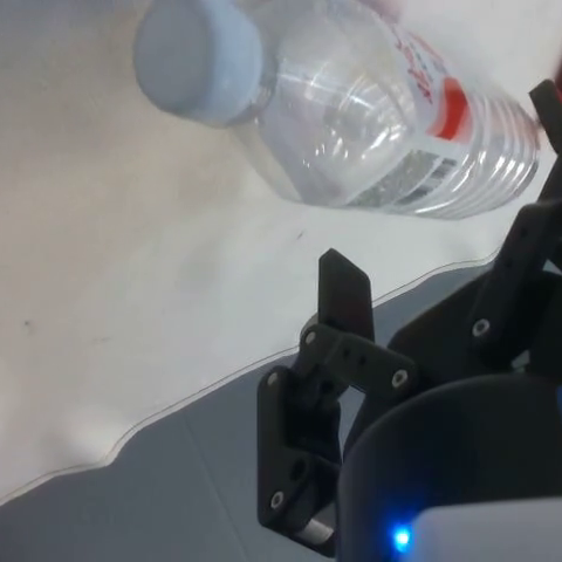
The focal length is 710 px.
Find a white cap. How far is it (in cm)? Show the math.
Position in the image: (199, 47)
Opposite edges: (135, 63), (262, 63)
Size in the image = 262 - 135 = 127 px
Real size ≈ 3.3 cm
Distance from the camera = focal length * real size / size in the image = 710 * 3.3 / 127 = 18.4 cm
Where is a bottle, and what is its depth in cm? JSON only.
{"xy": [344, 108], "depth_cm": 21.1}
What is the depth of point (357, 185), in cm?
23.8
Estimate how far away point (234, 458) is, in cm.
119.5
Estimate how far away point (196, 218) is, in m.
0.345
